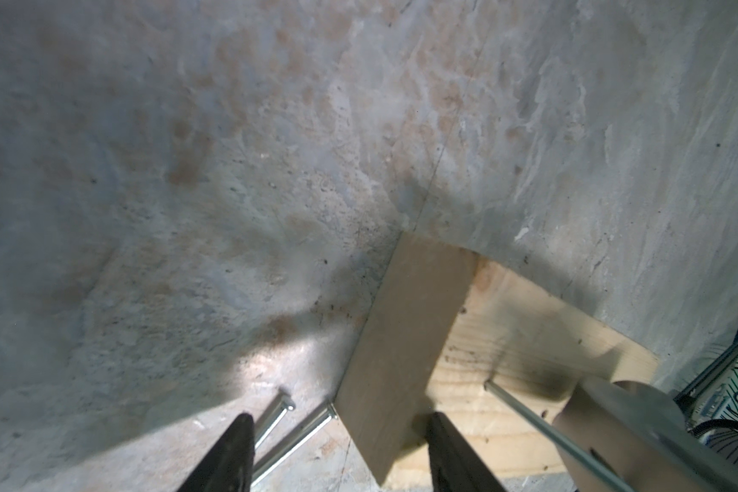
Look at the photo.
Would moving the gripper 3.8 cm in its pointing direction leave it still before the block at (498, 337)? No
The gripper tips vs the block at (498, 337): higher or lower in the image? Lower
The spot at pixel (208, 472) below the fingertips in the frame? Yes
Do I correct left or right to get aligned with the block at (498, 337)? Right
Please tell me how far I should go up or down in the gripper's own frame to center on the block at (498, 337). Up by 2.0 cm
